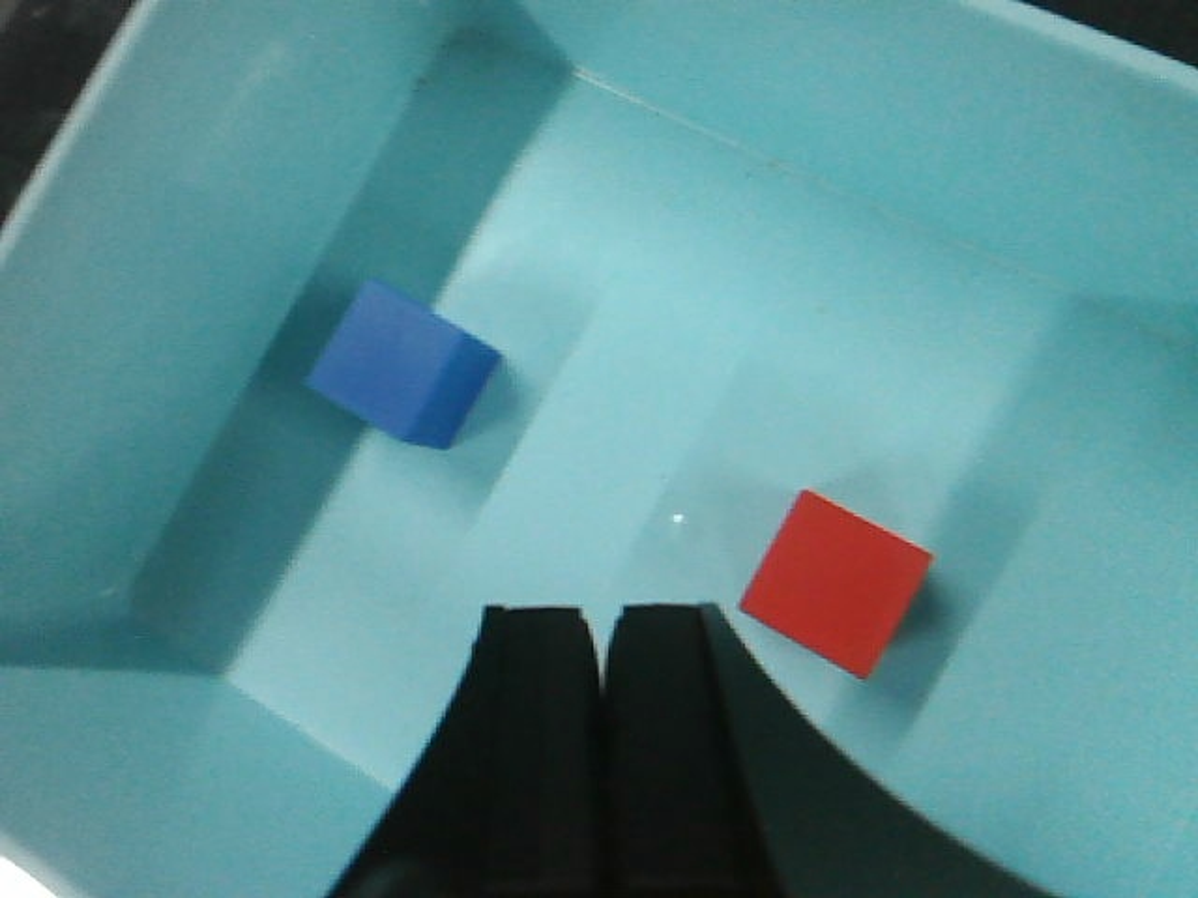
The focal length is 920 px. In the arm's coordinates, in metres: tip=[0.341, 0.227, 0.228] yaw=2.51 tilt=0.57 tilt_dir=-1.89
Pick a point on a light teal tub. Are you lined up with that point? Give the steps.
Light teal tub: at (807, 300)
Spot straight below the gripper: (599, 647)
Error right in the picture ≈ 0.036 m
Error up in the picture ≈ 0.095 m
Picture right, in the arm's axes = (cos(yaw), sin(yaw)) = (cos(2.51), sin(2.51)) = (-0.807, 0.590)
Picture up, in the arm's axes = (-sin(yaw), cos(yaw)) = (-0.590, -0.807)
Move = error right × picture right + error up × picture up = 0.036 × (-0.807, 0.590) + 0.095 × (-0.590, -0.807) = (-0.085, -0.055) m
Goal = tip + move = (0.341, 0.227) + (-0.085, -0.055) = (0.256, 0.172) m
Distance to move = √((-0.085)² + (-0.055)²) = 0.101 m
Lined up (within 0.02 m)? 0.101 ≥ 0.02, so no
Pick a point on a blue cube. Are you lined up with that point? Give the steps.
Blue cube: at (403, 363)
Spot straight below the gripper: (599, 647)
Error right in the picture ≈ -0.083 m
Error up in the picture ≈ 0.071 m
Picture right, in the arm's axes = (cos(yaw), sin(yaw)) = (cos(2.51), sin(2.51)) = (-0.807, 0.590)
Picture up, in the arm's axes = (-sin(yaw), cos(yaw)) = (-0.590, -0.807)
Move = error right × picture right + error up × picture up = -0.083 × (-0.807, 0.590) + 0.071 × (-0.590, -0.807) = (0.025, -0.106) m
Goal = tip + move = (0.341, 0.227) + (0.025, -0.106) = (0.366, 0.121) m
Distance to move = √(0.025² + (-0.106)²) = 0.109 m
Lined up (within 0.02 m)? 0.109 ≥ 0.02, so no
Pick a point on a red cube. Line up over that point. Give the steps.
Red cube: at (837, 579)
Spot straight below the gripper: (599, 647)
Error right in the picture ≈ 0.039 m
Error up in the picture ≈ 0.010 m
Picture right, in the arm's axes = (cos(yaw), sin(yaw)) = (cos(2.51), sin(2.51)) = (-0.807, 0.590)
Picture up, in the arm's axes = (-sin(yaw), cos(yaw)) = (-0.590, -0.807)
Move = error right × picture right + error up × picture up = 0.039 × (-0.807, 0.590) + 0.010 × (-0.590, -0.807) = (-0.037, 0.015) m
Goal = tip + move = (0.341, 0.227) + (-0.037, 0.015) = (0.304, 0.242) m
Distance to move = √((-0.037)² + 0.015²) = 0.040 m
Lined up before moving (within 0.02 m)? 0.040 ≥ 0.02, so no
